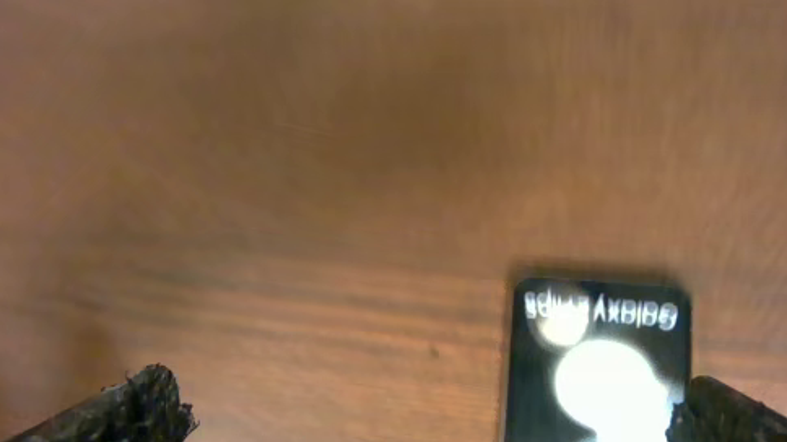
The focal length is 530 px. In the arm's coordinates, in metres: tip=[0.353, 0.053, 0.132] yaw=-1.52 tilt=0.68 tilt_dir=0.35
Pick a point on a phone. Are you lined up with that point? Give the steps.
Phone: pixel (599, 343)
Going straight down, the gripper lands at: (510, 357)
Offset right in the image: about 0.036 m
Offset up in the image: about 0.006 m
Image right, in the arm's axes = (cos(yaw), sin(yaw)) = (cos(-1.52), sin(-1.52)) = (0.051, -0.999)
Image up, in the arm's axes = (-sin(yaw), cos(yaw)) = (0.999, 0.051)
Move = offset right * image right + offset up * image up = 0.036 * (0.051, -0.999) + 0.006 * (0.999, 0.051) = (0.008, -0.036) m
New position = tip + move = (0.353, 0.053) + (0.008, -0.036) = (0.361, 0.017) m
Distance to move = sqrt(0.008^2 + (-0.036)^2) = 0.037 m
Lined up (within 0.02 m)? 0.037 >= 0.02, so no
